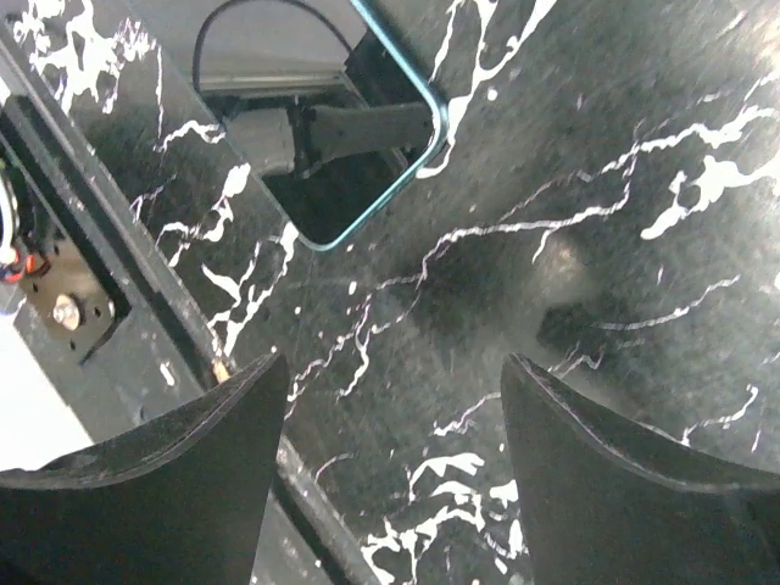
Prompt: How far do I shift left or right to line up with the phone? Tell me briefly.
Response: About 27 mm to the left.

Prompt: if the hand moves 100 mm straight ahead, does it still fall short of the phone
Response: No.

